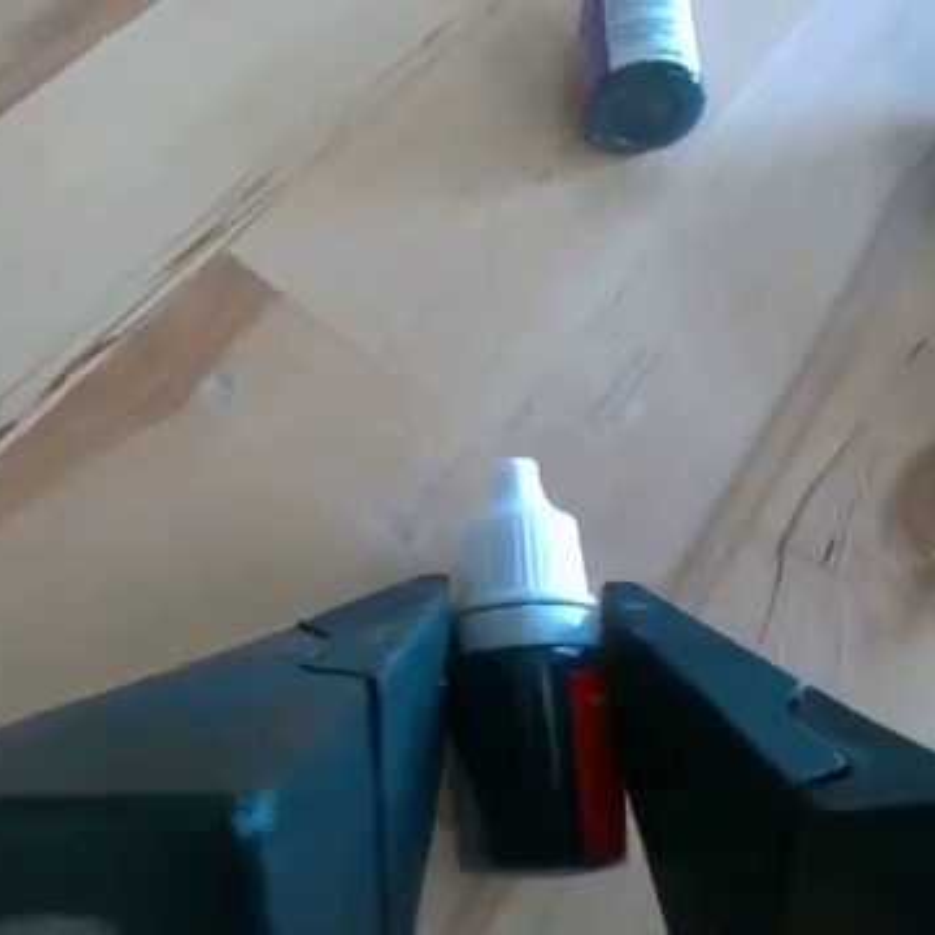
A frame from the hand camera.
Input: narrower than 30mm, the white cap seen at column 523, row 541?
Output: yep
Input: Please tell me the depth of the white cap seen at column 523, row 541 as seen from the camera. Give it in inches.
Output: 3.9in
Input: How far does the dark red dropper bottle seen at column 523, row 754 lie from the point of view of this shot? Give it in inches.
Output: 3.5in
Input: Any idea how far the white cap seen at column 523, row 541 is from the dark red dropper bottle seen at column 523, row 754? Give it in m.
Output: 0.024m
